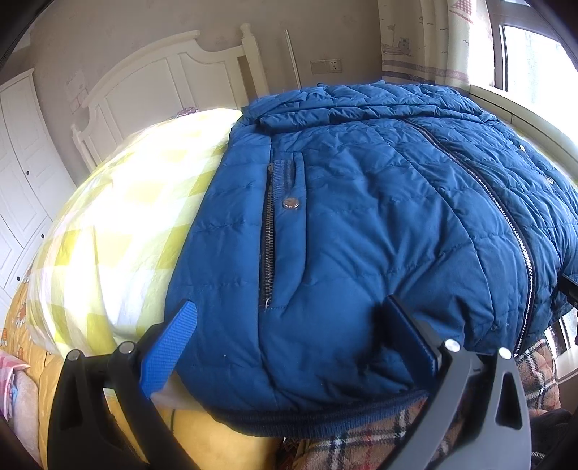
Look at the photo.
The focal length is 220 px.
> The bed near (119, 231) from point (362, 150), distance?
roughly 286 mm
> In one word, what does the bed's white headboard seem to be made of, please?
Wood
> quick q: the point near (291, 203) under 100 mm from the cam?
no
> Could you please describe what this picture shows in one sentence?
A dark blue quilted jacket or vest with zippers is spread out on a bed in a bedroom, with black and blue gripper fingers visible at the bottom of the view.
